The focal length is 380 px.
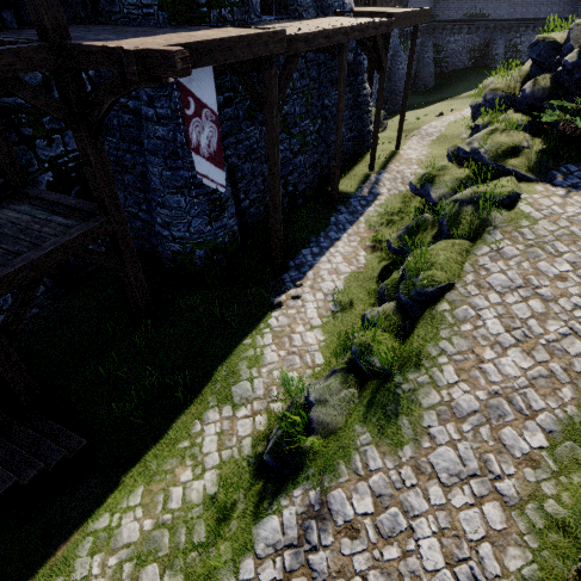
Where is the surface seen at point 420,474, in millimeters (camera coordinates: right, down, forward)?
(1945, 2722, 5768)

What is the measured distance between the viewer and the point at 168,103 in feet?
30.1

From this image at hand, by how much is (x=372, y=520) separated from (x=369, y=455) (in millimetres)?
875

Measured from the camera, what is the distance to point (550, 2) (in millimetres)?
37094

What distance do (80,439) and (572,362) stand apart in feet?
28.6

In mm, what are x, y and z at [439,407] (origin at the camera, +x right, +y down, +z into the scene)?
(2482, 1924, 6367)

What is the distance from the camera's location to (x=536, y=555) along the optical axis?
4.92 m

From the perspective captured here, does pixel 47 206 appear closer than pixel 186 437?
No

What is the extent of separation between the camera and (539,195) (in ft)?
31.9

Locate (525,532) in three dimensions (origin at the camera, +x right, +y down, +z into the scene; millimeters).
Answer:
(3112, 3187, 5111)

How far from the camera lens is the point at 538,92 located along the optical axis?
1266 cm

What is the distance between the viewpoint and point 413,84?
38275 millimetres

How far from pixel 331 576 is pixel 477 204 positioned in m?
8.69

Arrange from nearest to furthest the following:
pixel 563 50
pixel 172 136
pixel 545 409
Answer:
pixel 545 409 → pixel 172 136 → pixel 563 50

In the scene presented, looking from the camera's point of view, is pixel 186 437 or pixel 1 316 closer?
pixel 186 437

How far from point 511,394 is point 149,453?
6415 millimetres

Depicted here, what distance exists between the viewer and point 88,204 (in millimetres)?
8367

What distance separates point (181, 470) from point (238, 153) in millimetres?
8567

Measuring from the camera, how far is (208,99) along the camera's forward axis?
7.42 metres

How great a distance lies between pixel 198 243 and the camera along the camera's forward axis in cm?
1075

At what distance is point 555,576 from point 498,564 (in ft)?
2.03

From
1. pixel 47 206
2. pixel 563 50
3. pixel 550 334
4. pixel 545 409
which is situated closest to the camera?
pixel 545 409

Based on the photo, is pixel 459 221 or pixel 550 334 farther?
pixel 459 221
